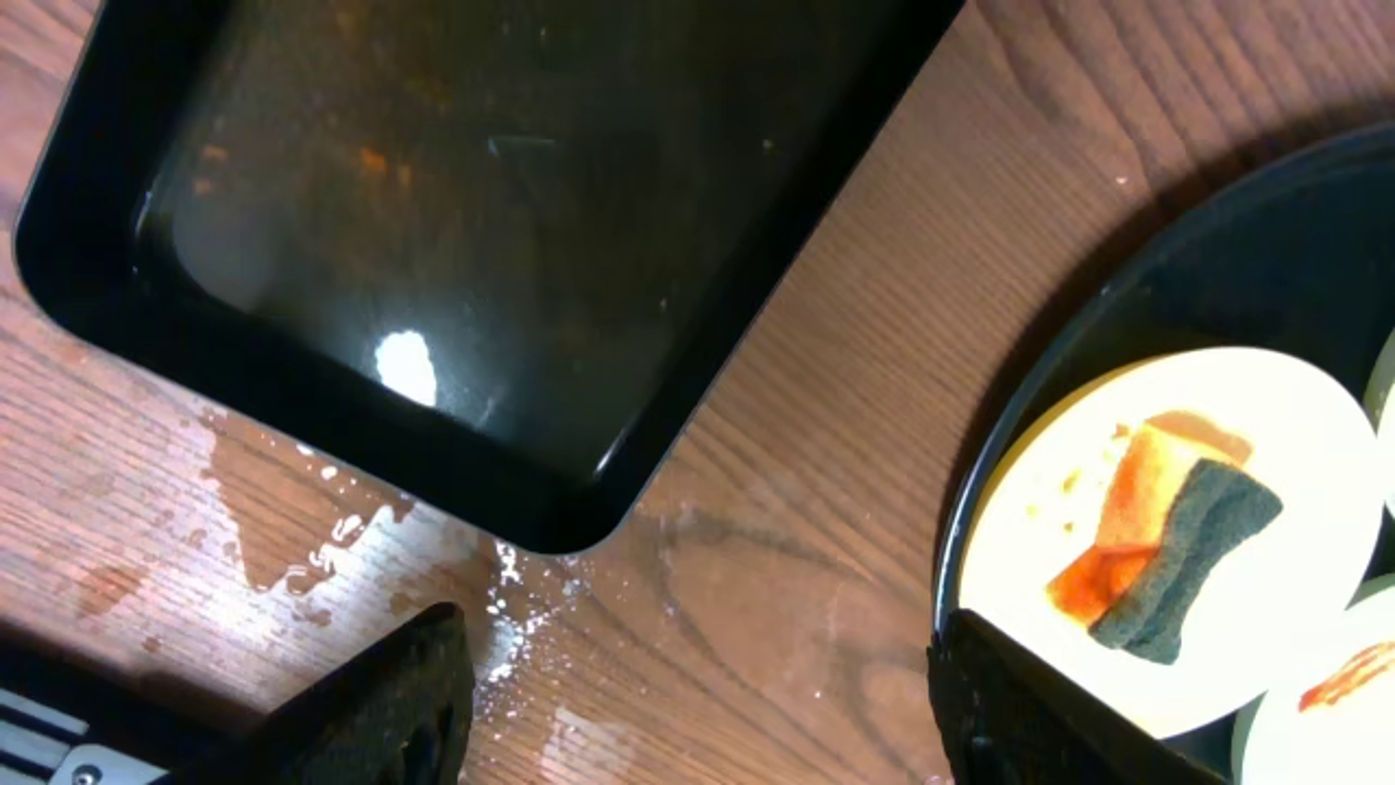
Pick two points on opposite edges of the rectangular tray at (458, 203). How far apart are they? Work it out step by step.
Actual size ≈ 21.3 cm
Edges: (22, 276), (781, 276)
Size in pixels = 781 - 22 = 759 px
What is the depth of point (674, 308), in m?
0.252
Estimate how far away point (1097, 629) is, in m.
0.291
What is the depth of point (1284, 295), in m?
0.274
